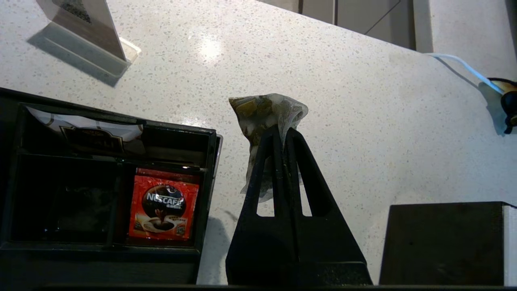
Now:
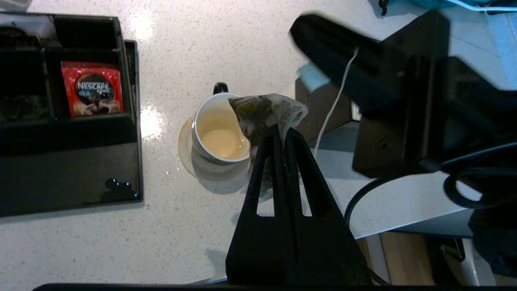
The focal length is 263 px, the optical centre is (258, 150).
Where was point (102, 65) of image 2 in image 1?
[182, 177]
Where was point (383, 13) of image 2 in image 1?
[506, 131]
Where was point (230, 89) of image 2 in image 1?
hidden
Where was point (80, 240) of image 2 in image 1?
out of view
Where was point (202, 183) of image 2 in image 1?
out of view
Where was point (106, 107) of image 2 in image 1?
[171, 223]
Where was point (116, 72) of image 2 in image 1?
[195, 188]
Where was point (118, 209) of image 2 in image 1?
out of view
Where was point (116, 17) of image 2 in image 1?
[213, 131]
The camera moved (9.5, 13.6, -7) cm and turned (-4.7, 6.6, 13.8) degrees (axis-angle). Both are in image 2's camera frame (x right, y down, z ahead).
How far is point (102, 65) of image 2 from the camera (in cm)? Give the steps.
In image 1: (182, 177)
Lens distortion: small
Corrected for the turn = (182, 177) rotated by (4.7, -6.6, -13.8) degrees = (155, 178)
Shift in y = 178 − 65 = 113 px
Pixels from centre = 178 − 150 = 28 px
Depth = (focal length × move down − pixels from centre × move ahead) / shift = (263 × 13.6 − 28 × (-7)) / 113 = (3576.8 − (-196)) / 113 = 3772.8 / 113 = 33.4 cm
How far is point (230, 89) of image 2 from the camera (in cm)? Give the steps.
In image 1: hidden, so can't triangulate
Depth ≈ 44.7 cm
